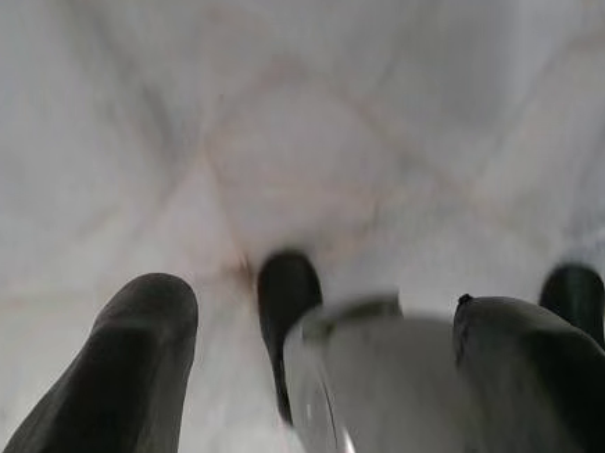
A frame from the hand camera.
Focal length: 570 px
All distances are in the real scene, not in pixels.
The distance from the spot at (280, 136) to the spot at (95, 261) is 251 mm.
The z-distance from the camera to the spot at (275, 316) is 602 mm.
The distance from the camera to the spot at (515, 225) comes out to 649 mm.
